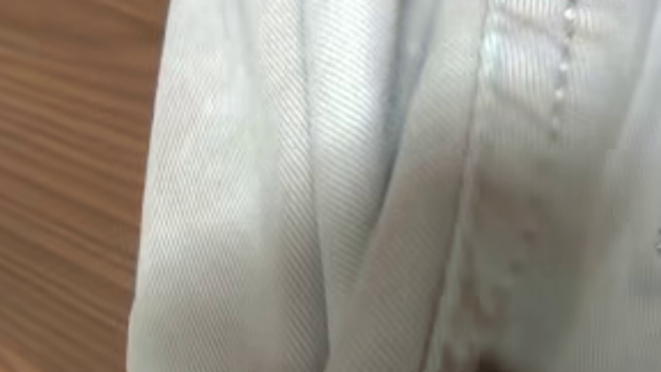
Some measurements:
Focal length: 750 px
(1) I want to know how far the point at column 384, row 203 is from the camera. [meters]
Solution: The camera sees the point at column 384, row 203 at a depth of 0.159 meters.
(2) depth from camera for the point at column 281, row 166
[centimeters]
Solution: The distance between the lens and the point at column 281, row 166 is 17.0 centimeters.
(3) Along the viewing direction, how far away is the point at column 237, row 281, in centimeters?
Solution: In camera coordinates, the point at column 237, row 281 has a depth of 16.0 centimeters.
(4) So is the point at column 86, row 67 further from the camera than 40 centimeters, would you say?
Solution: No
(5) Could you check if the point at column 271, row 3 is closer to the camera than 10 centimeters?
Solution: No
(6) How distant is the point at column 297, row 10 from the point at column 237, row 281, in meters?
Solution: The 3D distance between the point at column 237, row 281 and the point at column 297, row 10 comes to 0.070 meters.
